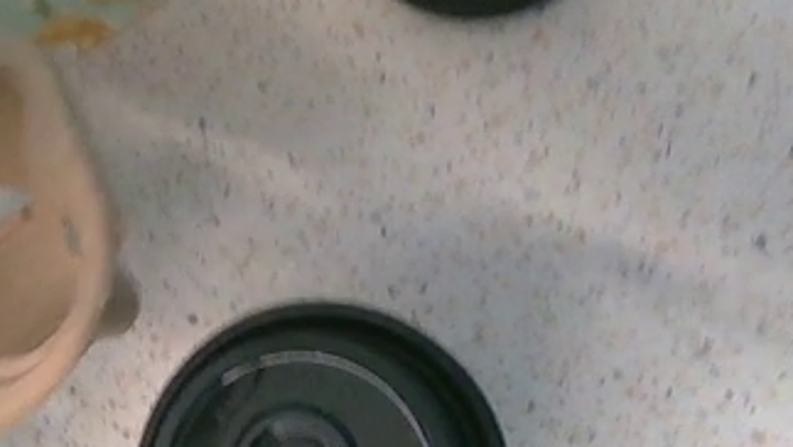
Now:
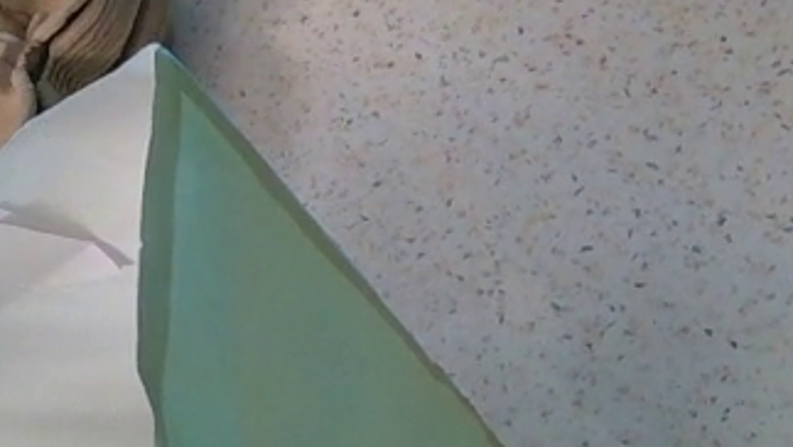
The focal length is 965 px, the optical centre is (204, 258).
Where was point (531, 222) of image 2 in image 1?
out of view
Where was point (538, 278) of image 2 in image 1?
out of view
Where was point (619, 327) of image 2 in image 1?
out of view
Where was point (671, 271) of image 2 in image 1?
out of view
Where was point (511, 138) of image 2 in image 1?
out of view
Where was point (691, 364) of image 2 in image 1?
out of view
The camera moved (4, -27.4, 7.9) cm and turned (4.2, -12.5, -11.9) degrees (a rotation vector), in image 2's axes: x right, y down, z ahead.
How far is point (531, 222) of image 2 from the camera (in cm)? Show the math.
Match in image 1: out of view, so can't triangulate
Depth ≈ 37.3 cm
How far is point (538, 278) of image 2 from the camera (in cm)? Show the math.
Match in image 1: out of view, so can't triangulate
Depth ≈ 36.2 cm
